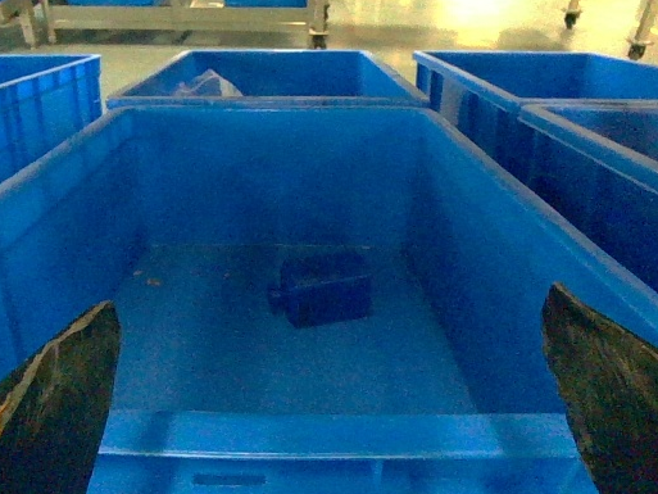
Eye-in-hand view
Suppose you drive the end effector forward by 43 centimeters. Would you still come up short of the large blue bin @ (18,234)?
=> no
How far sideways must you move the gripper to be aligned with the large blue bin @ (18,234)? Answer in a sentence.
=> The off-center distance of the large blue bin @ (18,234) from the gripper centerline is 16.6 centimeters to the left.
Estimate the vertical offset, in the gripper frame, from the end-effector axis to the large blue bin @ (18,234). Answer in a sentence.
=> In the gripper frame, the vertical correction needed to align with the large blue bin @ (18,234) is 10.1 centimeters down.
